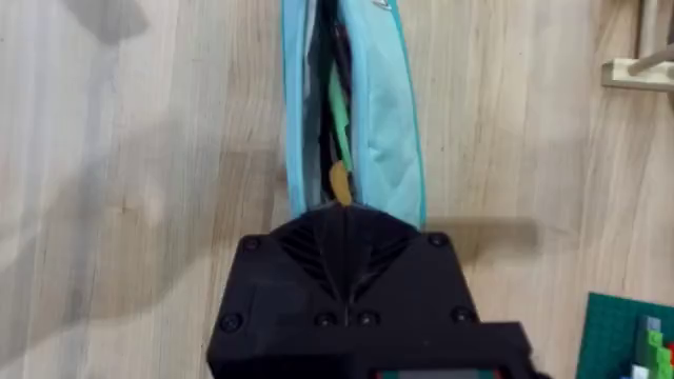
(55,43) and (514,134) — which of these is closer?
(514,134)

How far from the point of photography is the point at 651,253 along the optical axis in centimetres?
27.5

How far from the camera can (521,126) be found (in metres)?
0.284

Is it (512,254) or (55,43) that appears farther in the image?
(55,43)

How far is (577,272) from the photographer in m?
0.278

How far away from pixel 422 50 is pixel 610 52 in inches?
5.33

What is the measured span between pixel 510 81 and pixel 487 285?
0.152 meters

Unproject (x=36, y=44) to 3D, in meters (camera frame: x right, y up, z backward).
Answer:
(-0.250, 0.114, -0.315)

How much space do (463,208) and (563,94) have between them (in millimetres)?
112

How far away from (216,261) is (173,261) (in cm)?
3.5

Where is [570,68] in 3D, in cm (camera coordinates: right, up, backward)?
(16.8, 8.5, -28.3)

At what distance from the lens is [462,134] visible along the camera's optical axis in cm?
28.7

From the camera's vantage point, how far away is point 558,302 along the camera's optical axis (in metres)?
0.279

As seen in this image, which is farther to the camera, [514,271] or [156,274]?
[156,274]

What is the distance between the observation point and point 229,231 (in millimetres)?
299

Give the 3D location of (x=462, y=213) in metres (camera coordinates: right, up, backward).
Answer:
(0.090, -0.022, -0.286)

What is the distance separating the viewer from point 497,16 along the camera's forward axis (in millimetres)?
288

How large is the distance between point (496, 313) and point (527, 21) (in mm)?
217

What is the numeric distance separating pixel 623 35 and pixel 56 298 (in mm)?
480

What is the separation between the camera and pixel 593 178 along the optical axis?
0.280 metres

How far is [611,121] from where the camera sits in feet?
0.917
